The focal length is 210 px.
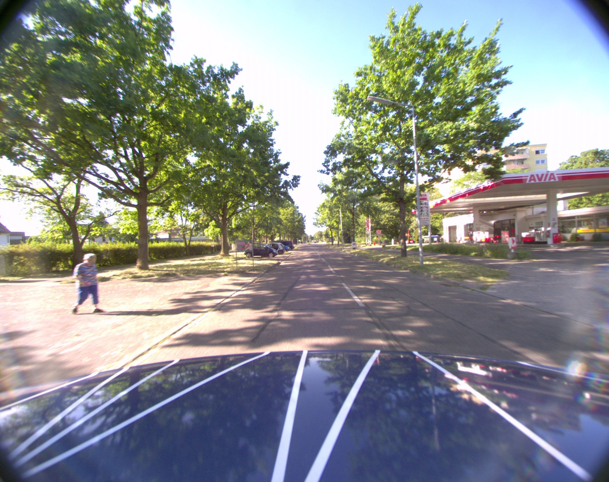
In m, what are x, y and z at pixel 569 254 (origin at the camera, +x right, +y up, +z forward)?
(15.59, -0.64, 12.64)

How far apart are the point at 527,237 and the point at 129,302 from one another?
94.9 ft

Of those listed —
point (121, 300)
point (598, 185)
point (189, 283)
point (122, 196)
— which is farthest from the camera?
point (598, 185)

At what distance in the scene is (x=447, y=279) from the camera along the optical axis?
809 cm

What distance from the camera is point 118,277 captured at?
428 inches

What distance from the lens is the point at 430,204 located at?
74.9 feet

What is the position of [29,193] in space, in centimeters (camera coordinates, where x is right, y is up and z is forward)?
(-1882, 340, 1457)

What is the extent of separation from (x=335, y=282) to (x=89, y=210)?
1960 centimetres

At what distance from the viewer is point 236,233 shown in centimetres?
5124

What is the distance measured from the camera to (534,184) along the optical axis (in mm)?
15668

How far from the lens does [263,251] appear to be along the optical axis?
22.9m

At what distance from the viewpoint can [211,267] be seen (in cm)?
1411

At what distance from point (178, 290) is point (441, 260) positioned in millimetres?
14167

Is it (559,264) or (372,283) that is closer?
(372,283)

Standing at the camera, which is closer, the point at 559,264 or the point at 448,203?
the point at 559,264

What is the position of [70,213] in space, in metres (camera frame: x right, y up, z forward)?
(-16.98, 2.15, 15.43)

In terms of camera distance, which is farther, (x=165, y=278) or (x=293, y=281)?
(x=165, y=278)

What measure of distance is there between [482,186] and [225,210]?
2391 cm

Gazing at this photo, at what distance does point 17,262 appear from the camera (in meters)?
12.3

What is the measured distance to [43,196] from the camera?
13324mm

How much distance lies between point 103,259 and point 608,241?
42.7 meters

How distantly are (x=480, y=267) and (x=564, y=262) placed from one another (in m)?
4.76

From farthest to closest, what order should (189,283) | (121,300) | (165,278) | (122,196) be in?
(122,196) > (165,278) > (189,283) > (121,300)
